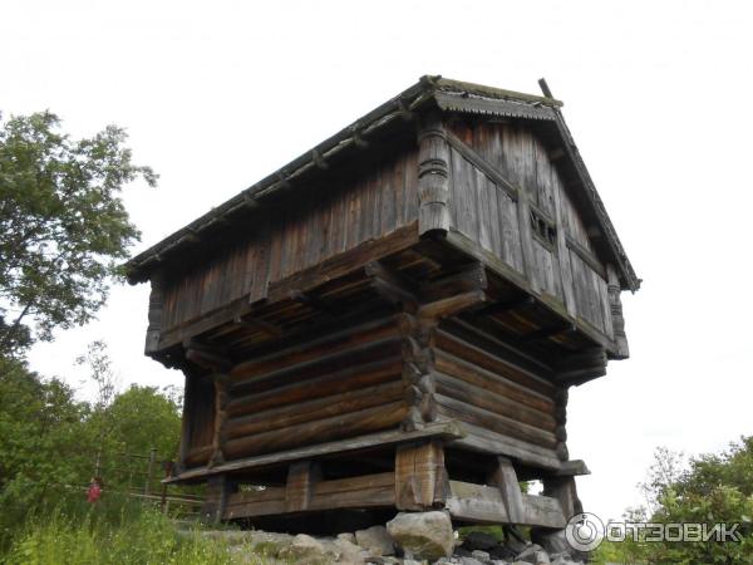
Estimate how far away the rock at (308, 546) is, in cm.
714.1
